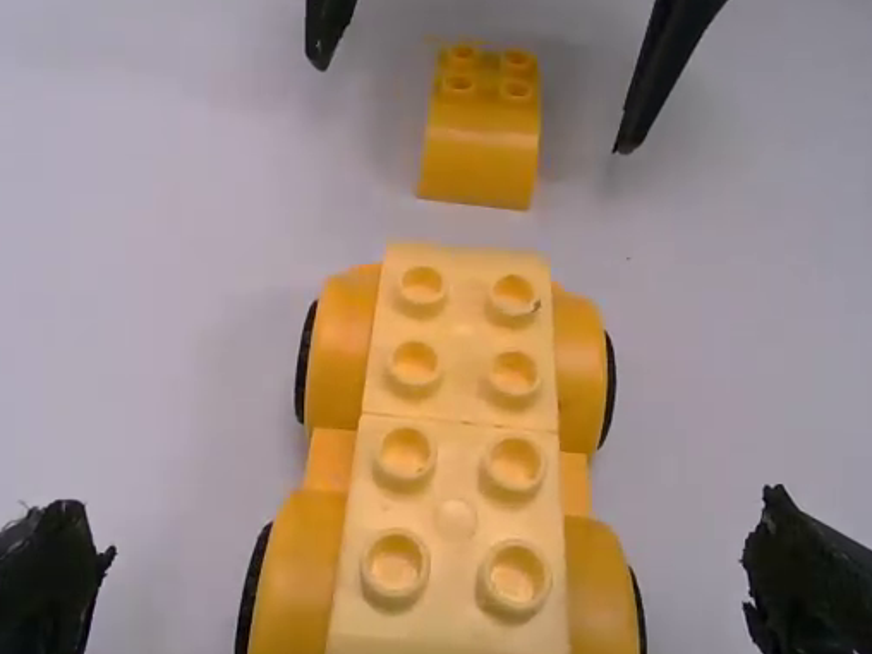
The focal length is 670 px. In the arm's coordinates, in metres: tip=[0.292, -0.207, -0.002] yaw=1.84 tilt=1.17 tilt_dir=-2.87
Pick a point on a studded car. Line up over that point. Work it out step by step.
Studded car: at (455, 498)
Where the gripper would land: (418, 545)
Error right in the image ≈ 0.006 m
Error up in the image ≈ 0.007 m
Image right, in the arm's axes = (cos(yaw), sin(yaw)) = (cos(1.84), sin(1.84)) = (-0.266, 0.964)
Image up, in the arm's axes = (-sin(yaw), cos(yaw)) = (-0.964, -0.266)
Move = error right * image right + error up * image up = 0.006 * (-0.266, 0.964) + 0.007 * (-0.964, -0.266) = (-0.008, 0.004) m
New position = tip + move = (0.292, -0.207) + (-0.008, 0.004) = (0.284, -0.203) m
Distance to move = sqrt((-0.008)^2 + 0.004^2) = 0.009 m
Lined up before moving (within 0.02 m)? 0.009 < 0.02, so yes
